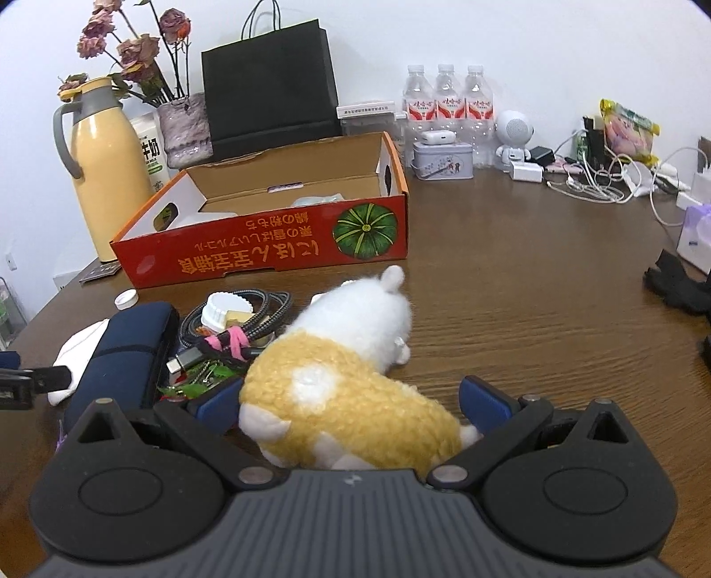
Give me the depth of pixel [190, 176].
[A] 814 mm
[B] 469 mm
B

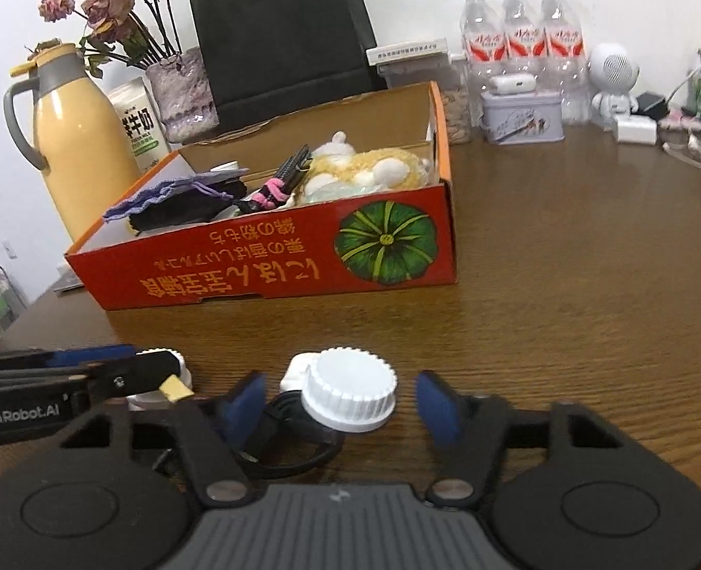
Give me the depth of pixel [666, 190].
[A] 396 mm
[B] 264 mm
B

